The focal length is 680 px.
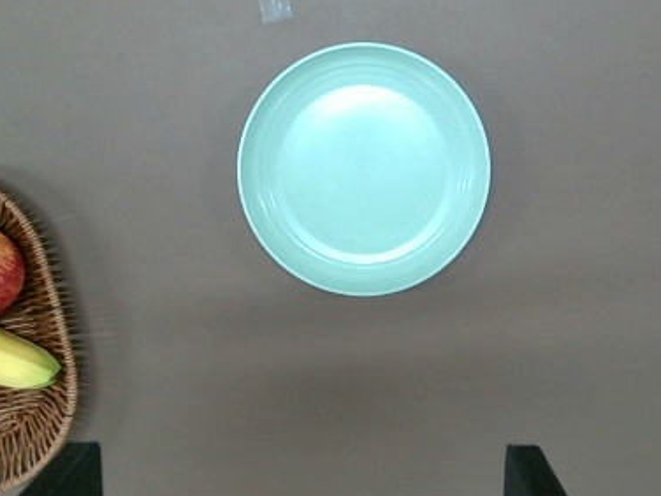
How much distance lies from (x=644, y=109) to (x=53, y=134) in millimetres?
482

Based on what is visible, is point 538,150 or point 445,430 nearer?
point 538,150

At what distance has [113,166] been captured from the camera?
565 mm

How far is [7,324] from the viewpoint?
57.7 cm

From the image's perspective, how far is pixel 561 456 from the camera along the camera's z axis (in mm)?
581

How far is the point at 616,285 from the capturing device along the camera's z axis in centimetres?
55.5

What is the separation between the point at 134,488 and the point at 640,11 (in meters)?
0.580

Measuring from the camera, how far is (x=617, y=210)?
0.545 m

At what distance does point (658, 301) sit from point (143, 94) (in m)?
0.455

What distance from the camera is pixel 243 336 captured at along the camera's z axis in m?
0.581

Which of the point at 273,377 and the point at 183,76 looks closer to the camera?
the point at 183,76

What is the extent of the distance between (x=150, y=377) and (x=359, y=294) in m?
0.196

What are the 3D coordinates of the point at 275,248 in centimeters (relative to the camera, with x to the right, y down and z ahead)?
(-4.4, 0.0, 54.6)

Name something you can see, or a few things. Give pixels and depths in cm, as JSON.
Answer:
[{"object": "brown wicker basket", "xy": [27, 424], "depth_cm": 59.3}, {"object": "pale mint-green plate", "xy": [363, 171], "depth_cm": 54.9}]

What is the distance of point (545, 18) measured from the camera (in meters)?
0.524

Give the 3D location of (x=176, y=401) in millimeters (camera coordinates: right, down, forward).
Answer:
(-131, 130, 594)

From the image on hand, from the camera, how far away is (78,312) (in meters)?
0.587
